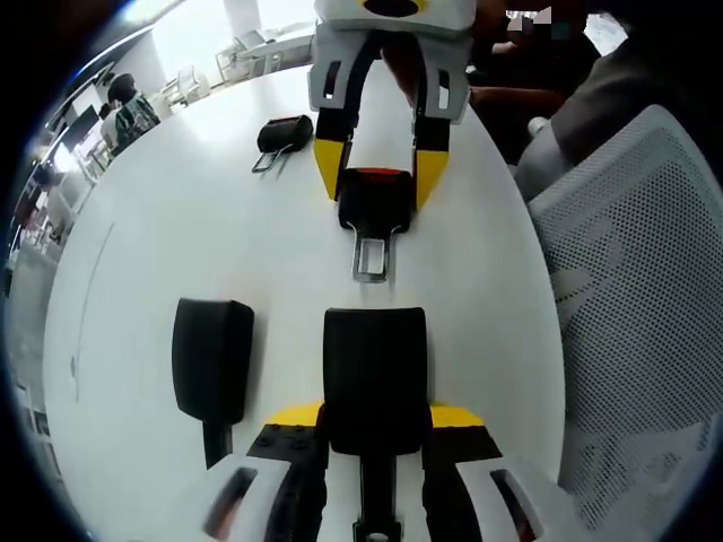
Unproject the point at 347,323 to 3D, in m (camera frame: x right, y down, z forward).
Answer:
(-0.011, 0.016, 0.108)

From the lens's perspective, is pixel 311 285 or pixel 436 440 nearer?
pixel 436 440

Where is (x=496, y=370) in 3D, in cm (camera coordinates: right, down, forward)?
(7.6, 5.1, 12.6)

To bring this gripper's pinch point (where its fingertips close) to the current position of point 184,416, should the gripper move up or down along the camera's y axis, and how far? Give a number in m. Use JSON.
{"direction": "down", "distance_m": 0.032}

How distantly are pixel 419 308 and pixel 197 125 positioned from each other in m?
0.439

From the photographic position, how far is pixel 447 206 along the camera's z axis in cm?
16.8

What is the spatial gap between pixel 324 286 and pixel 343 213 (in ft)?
0.159

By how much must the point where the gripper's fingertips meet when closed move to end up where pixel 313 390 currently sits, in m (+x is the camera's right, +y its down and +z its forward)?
(-0.036, -0.001, 0.008)

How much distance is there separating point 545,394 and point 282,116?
37.6cm

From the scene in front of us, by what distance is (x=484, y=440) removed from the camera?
6.4 cm

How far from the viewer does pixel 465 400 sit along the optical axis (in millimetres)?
120

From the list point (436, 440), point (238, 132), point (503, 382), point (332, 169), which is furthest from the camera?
point (238, 132)

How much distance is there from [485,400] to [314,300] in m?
0.120

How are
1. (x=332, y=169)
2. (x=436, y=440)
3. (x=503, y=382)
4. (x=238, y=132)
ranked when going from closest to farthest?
(x=436, y=440)
(x=503, y=382)
(x=332, y=169)
(x=238, y=132)

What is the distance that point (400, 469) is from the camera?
10.7 centimetres

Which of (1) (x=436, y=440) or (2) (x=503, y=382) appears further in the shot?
(2) (x=503, y=382)

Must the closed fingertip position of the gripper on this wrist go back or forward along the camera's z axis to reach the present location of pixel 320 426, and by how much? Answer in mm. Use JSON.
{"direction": "back", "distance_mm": 37}

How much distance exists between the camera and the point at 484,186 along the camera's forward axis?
17.8 cm

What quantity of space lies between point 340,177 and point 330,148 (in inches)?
0.92

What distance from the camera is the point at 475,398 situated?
121 mm

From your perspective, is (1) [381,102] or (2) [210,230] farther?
(1) [381,102]

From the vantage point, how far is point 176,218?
0.171 meters

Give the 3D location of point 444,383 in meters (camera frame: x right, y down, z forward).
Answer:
(0.041, 0.055, 0.125)

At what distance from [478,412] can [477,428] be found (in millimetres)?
56

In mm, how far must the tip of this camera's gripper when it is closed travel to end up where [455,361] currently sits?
50

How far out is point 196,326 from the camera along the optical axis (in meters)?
0.106

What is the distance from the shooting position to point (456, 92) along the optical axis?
0.100 metres
